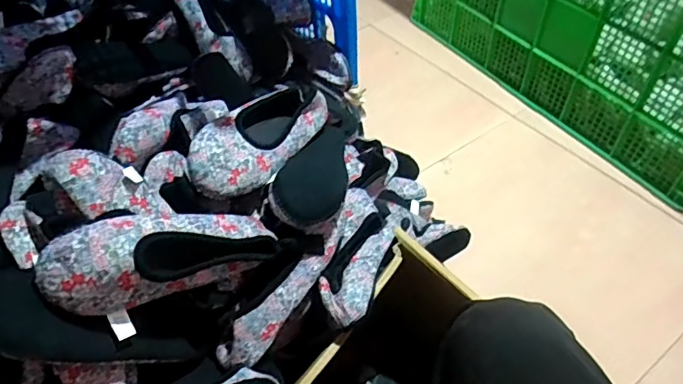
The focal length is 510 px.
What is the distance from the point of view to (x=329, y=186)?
2.185 feet

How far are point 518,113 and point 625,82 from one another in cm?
27.2

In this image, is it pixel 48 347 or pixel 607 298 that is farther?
pixel 607 298

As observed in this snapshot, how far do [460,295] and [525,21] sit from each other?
999mm

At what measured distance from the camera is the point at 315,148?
0.76 meters

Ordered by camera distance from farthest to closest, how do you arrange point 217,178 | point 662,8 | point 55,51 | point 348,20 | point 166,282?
1. point 662,8
2. point 348,20
3. point 55,51
4. point 217,178
5. point 166,282

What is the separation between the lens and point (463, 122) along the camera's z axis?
1396mm

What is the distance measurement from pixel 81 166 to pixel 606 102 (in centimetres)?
117.8

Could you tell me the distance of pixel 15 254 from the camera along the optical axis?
0.55 meters

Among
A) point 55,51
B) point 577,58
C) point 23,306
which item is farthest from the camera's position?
point 577,58

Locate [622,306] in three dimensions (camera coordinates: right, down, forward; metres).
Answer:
(0.538, 0.220, 0.982)

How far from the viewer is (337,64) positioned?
3.119 ft

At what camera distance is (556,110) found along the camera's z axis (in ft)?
4.61

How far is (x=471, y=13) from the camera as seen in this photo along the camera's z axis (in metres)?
1.55

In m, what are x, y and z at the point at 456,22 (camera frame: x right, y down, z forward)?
(0.362, -0.534, 1.621)

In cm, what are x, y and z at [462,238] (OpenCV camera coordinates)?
(20.7, 7.9, 87.6)

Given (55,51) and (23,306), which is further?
(55,51)

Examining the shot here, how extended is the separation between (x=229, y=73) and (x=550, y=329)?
0.62m

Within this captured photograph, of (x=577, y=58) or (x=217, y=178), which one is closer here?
(x=217, y=178)

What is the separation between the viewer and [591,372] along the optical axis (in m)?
0.42

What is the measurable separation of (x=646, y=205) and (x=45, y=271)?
1.18m

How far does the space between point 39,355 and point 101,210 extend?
157 millimetres

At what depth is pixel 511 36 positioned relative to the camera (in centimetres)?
145.1
